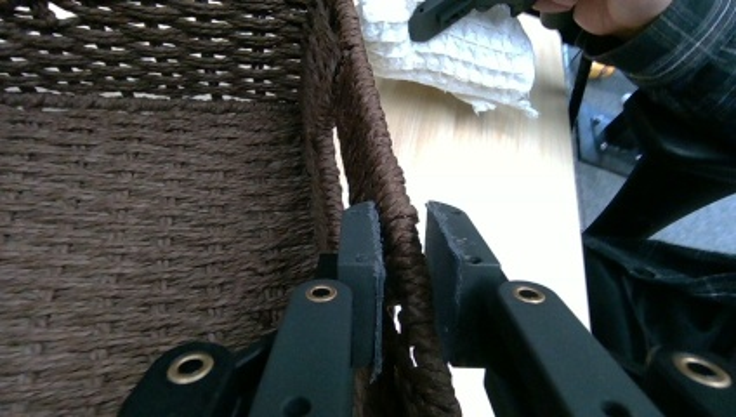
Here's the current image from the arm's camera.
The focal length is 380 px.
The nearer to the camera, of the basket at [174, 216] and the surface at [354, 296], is the surface at [354, 296].
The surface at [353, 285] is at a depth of 7.7 centimeters.
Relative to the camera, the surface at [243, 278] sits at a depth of 20.0 centimeters.
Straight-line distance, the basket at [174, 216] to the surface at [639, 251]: 41.4 centimeters.
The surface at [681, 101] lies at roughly 29.4 centimeters from the camera.
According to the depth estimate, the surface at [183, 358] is 5.8 centimeters from the camera.
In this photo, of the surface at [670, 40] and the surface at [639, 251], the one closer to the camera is the surface at [670, 40].
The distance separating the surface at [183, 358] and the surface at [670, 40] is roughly 33.2 centimeters.
